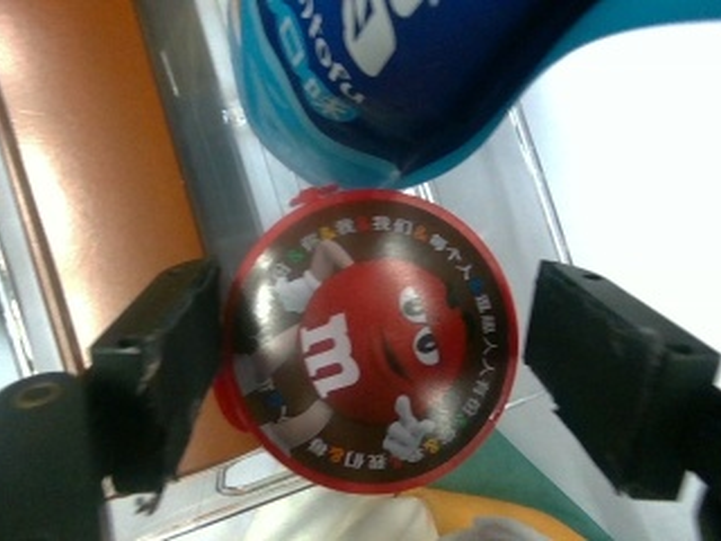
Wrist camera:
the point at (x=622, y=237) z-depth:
24.7 cm
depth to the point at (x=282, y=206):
21.0 cm
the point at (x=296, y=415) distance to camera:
8.3 cm
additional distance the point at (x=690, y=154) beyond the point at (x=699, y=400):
18.6 cm
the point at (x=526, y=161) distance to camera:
23.5 cm
